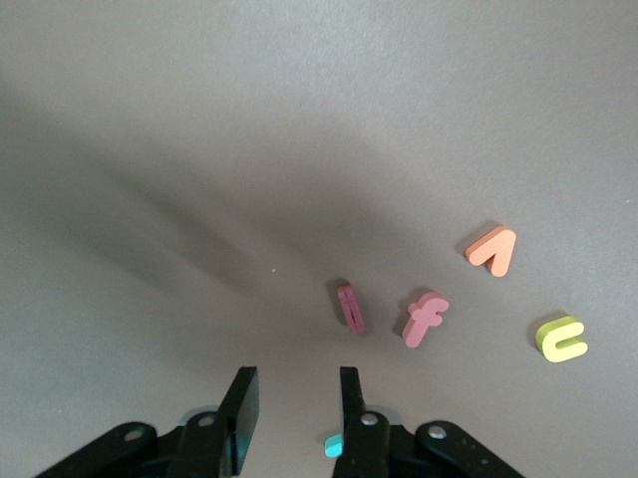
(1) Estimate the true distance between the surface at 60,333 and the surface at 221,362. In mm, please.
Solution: 91 mm
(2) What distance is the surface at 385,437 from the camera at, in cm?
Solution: 10.8 cm
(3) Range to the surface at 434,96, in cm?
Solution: 17.6 cm
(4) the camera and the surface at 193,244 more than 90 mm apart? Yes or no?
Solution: yes
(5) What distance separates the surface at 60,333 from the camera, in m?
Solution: 0.214 m
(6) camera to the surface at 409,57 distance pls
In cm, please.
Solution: 17.0 cm
